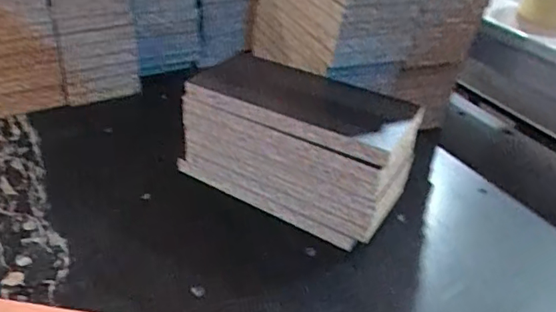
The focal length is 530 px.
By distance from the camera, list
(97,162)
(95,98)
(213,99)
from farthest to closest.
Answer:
(95,98)
(97,162)
(213,99)

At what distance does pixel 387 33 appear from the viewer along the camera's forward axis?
1.756 feet

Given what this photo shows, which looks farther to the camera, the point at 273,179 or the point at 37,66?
the point at 37,66

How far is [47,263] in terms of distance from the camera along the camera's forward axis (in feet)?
1.391

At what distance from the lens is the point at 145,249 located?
45.0 centimetres

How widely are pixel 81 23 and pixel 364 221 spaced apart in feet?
1.295

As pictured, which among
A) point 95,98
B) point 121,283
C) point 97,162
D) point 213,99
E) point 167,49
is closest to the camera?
point 121,283

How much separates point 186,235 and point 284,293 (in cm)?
10.5

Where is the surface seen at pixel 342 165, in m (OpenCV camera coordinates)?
(0.051, 0.007, 0.424)

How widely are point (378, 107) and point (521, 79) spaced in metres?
0.262

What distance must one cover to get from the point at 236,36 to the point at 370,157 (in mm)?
409

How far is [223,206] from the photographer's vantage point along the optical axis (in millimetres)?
497

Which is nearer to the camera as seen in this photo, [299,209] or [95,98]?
[299,209]

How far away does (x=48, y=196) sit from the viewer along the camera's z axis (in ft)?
1.606

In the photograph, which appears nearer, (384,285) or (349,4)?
(384,285)

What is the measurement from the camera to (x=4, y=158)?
0.534 meters

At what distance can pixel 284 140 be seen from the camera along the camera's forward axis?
44.6cm

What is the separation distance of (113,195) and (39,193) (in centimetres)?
6.8

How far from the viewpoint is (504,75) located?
2.055 feet

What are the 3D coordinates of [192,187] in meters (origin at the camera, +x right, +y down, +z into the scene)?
(-0.085, 0.031, 0.519)

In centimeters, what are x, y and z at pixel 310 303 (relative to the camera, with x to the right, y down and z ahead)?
(2.5, 11.5, 41.3)

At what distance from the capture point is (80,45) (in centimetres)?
60.3

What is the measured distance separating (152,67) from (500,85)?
0.437 meters
